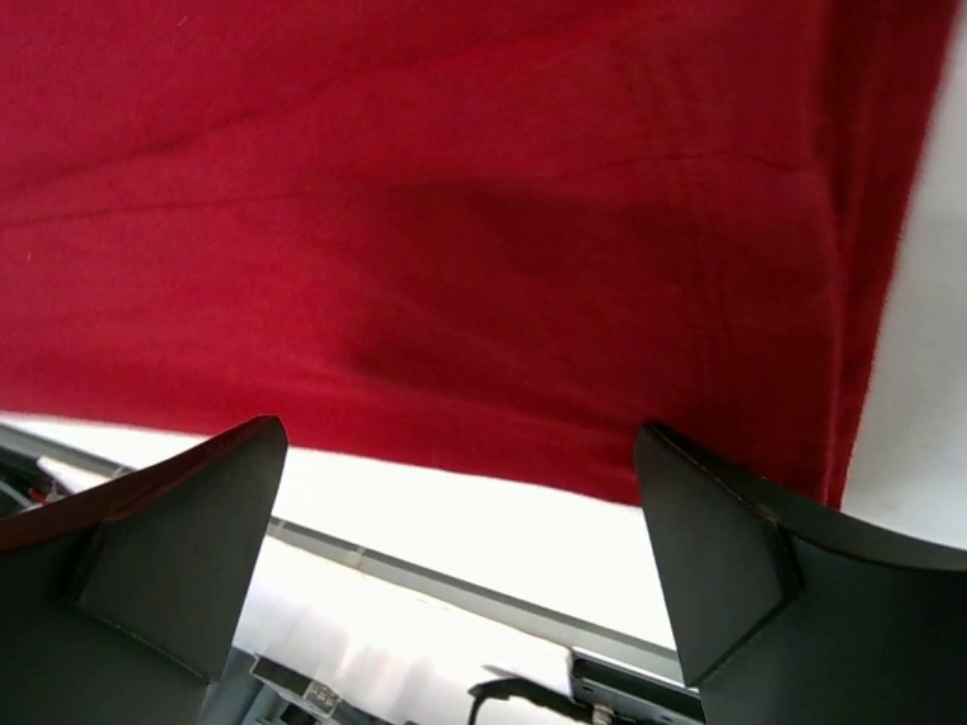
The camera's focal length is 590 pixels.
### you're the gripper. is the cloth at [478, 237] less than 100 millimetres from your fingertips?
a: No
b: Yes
b

